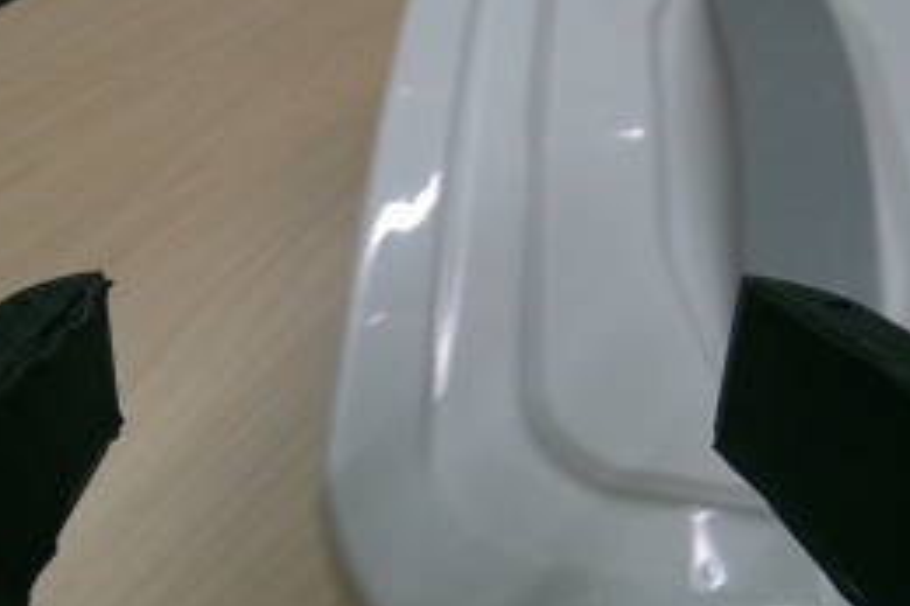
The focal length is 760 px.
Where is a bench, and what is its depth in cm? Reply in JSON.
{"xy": [43, 173], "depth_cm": 35.0}
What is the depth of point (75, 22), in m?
0.40
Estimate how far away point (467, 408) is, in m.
0.14
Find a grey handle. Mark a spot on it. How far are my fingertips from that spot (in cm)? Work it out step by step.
Where the fingertips would meet: at (415, 327), depth ≈ 11.4 cm
Grey handle: at (789, 134), depth ≈ 15.7 cm
Forward = object depth − fingertip depth = 15.7 − 11.4 = 4.3 cm
Right of the fingertips ≈ 8.2 cm
Down from the fingertips ≈ -3.7 cm
Total distance = √(forward² + right² + down²) = √(4.3² + 8.2² + (-3.7)²) = 10.0 cm
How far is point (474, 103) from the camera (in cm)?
18.0
